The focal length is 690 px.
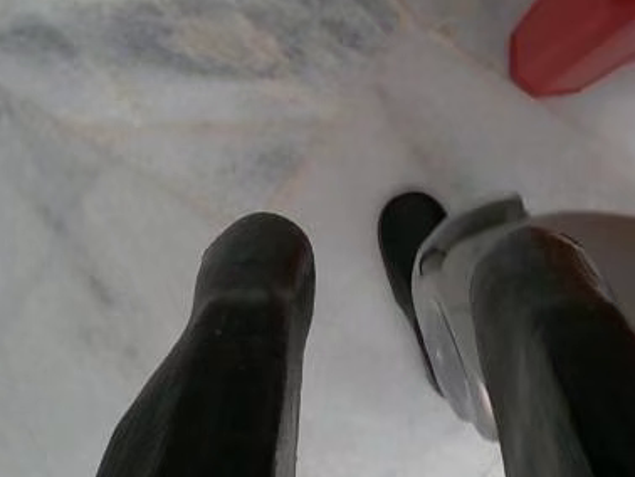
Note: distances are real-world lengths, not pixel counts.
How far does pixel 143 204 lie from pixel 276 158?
134 mm

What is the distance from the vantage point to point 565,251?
0.093 metres

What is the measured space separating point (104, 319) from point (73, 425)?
110 millimetres

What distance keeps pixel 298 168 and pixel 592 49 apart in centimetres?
27.6

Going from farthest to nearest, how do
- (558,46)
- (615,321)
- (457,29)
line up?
(457,29) > (558,46) > (615,321)

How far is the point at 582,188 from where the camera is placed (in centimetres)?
60.0

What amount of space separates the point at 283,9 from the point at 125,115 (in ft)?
0.580

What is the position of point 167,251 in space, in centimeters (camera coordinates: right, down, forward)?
(-14.1, 1.4, 64.7)

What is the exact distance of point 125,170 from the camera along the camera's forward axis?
0.645m

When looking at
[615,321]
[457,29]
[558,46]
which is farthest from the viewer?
[457,29]

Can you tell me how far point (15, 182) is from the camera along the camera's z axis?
659 mm

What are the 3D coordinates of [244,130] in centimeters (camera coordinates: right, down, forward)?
(-6.7, -9.8, 62.8)

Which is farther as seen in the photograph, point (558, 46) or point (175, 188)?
point (175, 188)

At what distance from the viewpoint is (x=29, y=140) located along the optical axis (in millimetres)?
654

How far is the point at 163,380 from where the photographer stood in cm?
6.7

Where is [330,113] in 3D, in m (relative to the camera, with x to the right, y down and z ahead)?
(0.012, -0.112, 0.617)

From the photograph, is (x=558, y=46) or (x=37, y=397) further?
(x=37, y=397)

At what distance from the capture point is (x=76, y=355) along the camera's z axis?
2.184ft

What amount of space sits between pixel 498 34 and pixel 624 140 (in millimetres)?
147

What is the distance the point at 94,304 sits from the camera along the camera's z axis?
2.165 ft

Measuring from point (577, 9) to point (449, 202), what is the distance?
213 mm

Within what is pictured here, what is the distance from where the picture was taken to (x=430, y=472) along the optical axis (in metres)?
0.635
